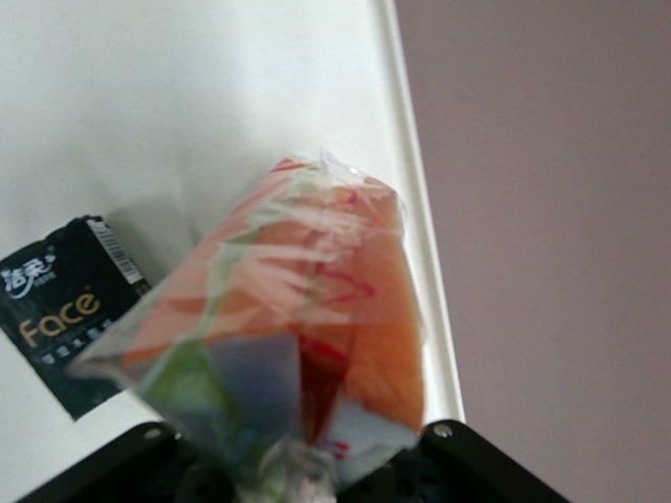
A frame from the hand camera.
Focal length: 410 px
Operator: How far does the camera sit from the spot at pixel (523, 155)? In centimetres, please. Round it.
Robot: I'd say 24 centimetres.
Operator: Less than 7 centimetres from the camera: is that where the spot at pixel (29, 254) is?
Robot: No
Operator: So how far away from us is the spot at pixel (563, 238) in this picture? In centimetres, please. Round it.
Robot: The depth is 25 centimetres.
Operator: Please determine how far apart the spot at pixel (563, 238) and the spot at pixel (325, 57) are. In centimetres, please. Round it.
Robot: They're about 18 centimetres apart.
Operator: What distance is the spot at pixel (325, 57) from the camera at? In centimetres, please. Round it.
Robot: The spot at pixel (325, 57) sits about 21 centimetres away.
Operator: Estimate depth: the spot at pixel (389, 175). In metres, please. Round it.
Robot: Roughly 0.22 metres.
